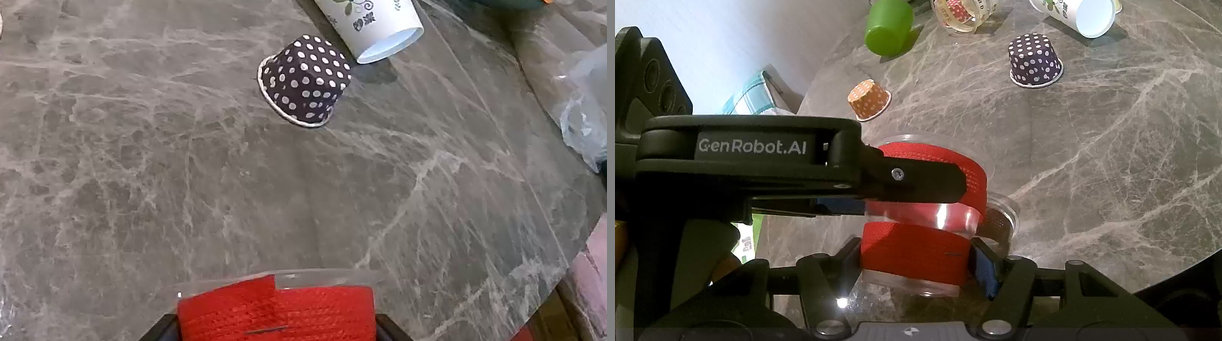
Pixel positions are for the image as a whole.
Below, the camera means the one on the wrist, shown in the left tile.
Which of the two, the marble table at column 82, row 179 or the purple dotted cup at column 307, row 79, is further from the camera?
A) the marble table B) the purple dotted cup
B
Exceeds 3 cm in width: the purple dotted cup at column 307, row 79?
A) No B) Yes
B
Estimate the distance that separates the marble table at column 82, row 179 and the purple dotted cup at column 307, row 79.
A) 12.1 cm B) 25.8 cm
A
